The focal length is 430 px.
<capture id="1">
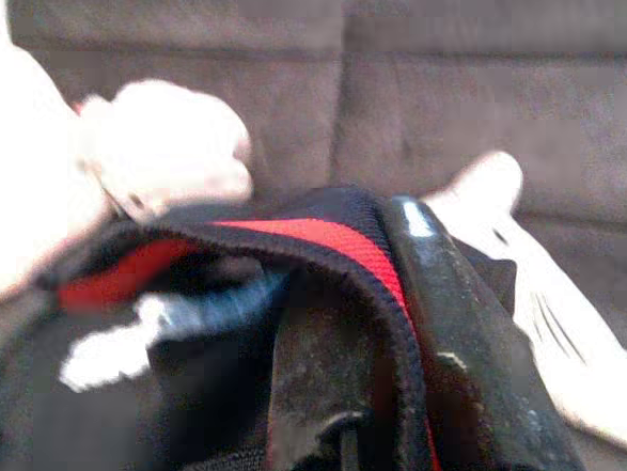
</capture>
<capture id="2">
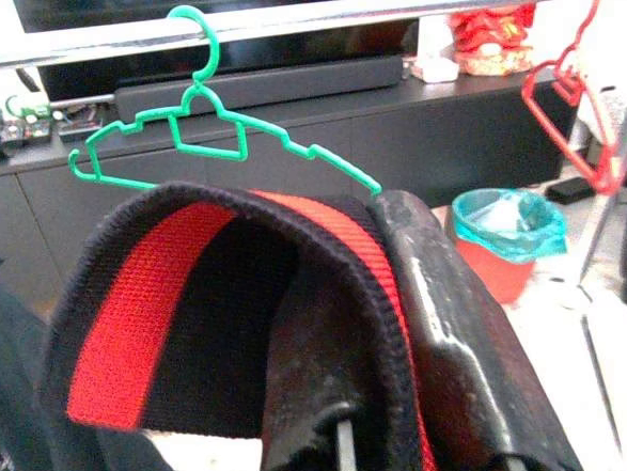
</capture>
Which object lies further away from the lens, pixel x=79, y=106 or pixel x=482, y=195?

pixel x=482, y=195

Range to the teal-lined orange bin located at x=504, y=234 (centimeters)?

106.5

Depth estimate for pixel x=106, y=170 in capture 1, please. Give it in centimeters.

78.6

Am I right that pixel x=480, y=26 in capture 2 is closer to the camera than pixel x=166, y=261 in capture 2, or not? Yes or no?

no

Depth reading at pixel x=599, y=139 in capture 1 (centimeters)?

78.6

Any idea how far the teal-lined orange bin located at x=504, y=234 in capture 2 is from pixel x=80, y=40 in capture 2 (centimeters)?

99.5

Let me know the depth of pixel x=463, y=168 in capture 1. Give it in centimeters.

83.6

